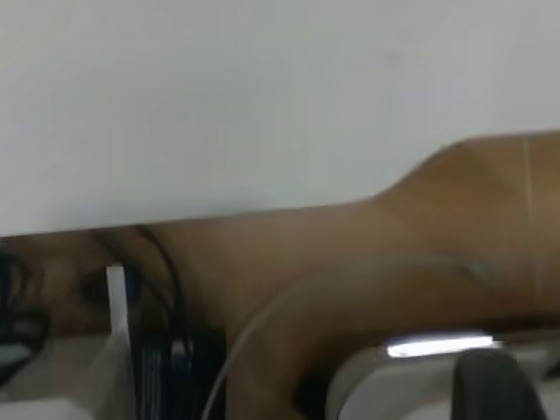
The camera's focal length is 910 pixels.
<question>Compute the depth of the surface at [542, 189] in camera coordinates. (in m) Answer in a sentence.</question>
<answer>The camera is separated from the surface at [542, 189] by 1.128 m.</answer>
<question>Which is at a greater distance from the camera, the surface at [453, 67] or the surface at [255, 392]? Answer in a sentence.</question>
<answer>Ranking the surface at [453, 67] and the surface at [255, 392] by depth, the farther comes out as the surface at [255, 392].</answer>
<question>Length of the straight line joining the surface at [255, 392] and the surface at [542, 189]? (in m) Answer in a sentence.</question>
<answer>The 3D distance between the surface at [255, 392] and the surface at [542, 189] comes to 0.432 m.</answer>
<question>Which one is closer to the lens, the surface at [291, 146] or the surface at [359, 355], in this image? Answer in a sentence.</question>
<answer>Of the surface at [291, 146] and the surface at [359, 355], nearest the camera position is the surface at [291, 146].</answer>
<question>The surface at [536, 115] is less than 0.7 m from camera, true? (yes/no)</question>
<answer>Yes</answer>
